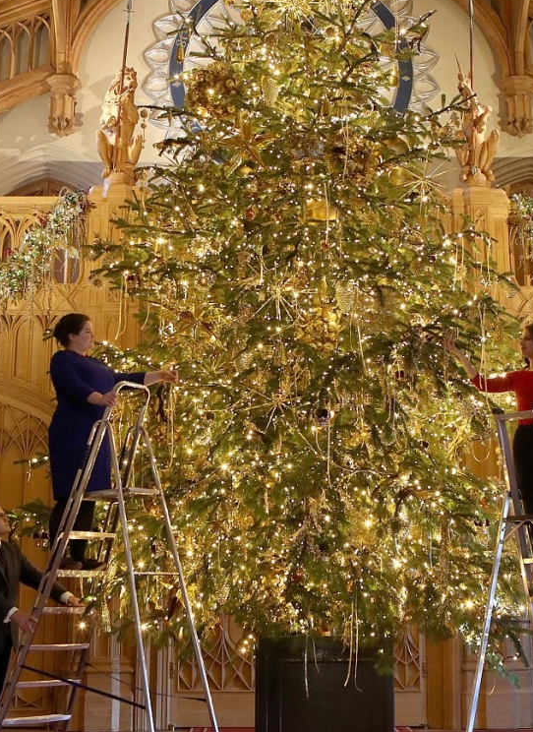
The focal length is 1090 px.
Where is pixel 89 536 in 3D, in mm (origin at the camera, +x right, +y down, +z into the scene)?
(-672, 649, 4179)

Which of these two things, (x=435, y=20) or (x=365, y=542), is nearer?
(x=365, y=542)

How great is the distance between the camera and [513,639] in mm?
4836

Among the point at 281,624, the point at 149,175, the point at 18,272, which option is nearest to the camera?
the point at 281,624

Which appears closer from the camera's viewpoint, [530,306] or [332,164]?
[332,164]

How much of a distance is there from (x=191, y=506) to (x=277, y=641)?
73 cm

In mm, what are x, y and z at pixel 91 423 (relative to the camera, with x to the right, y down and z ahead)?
(-718, 236, 4498)

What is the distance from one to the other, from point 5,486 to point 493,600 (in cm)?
494

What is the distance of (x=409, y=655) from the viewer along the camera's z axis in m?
7.81

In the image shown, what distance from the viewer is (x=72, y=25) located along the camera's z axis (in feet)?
35.1

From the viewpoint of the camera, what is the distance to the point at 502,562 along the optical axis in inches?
198

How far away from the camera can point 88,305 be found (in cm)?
819

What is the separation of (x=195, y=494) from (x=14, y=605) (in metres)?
0.98

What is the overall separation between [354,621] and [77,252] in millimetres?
4332

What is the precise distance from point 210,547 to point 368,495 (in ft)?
2.57

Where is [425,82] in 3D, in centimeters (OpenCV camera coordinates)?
(159, -285, 1080)

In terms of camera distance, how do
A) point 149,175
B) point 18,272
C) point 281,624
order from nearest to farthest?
point 281,624, point 18,272, point 149,175

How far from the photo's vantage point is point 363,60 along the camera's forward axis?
5417 mm

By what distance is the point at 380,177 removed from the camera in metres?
5.49

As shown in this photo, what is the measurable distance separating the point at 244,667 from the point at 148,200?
3.77m

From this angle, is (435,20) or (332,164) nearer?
(332,164)

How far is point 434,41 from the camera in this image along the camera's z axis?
1099 cm

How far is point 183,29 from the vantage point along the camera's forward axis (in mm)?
6010
